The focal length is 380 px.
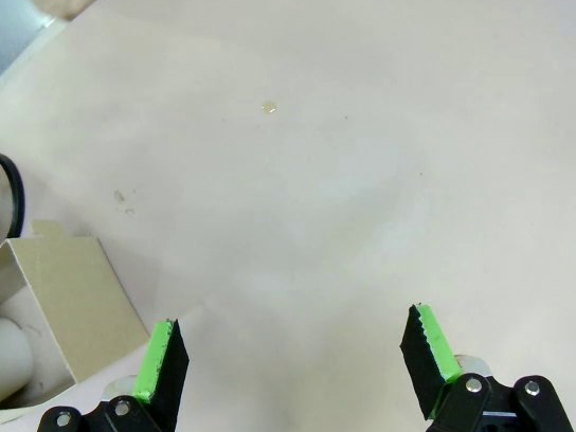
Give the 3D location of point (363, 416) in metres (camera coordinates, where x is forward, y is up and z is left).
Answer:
(0.223, -0.129, -0.050)

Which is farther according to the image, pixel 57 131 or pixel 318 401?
pixel 57 131

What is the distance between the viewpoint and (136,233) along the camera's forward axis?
246 mm

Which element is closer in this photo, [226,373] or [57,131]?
[226,373]

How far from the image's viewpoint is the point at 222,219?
0.241 meters

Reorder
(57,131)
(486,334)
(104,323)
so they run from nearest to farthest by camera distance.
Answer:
(104,323), (486,334), (57,131)

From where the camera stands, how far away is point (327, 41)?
245 millimetres

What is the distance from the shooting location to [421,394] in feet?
0.361

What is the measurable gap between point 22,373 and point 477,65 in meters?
0.410

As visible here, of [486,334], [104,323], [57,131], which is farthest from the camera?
[57,131]

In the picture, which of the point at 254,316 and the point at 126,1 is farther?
the point at 126,1

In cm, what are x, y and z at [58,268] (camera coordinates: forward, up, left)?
(18.5, -2.8, 12.6)

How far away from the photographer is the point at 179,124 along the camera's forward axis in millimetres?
250

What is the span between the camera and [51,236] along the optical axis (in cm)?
19.5

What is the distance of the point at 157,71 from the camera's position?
25.5 cm

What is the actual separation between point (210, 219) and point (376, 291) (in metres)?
0.114

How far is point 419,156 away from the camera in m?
0.233

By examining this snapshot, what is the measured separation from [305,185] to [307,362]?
0.111 m

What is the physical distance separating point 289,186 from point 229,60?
0.099 m

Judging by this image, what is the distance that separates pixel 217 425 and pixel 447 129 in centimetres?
24.9

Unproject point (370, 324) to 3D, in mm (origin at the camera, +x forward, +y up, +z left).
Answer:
(228, -67, -51)

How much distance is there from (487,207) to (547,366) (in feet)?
0.407

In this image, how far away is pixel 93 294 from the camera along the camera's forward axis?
0.206 metres
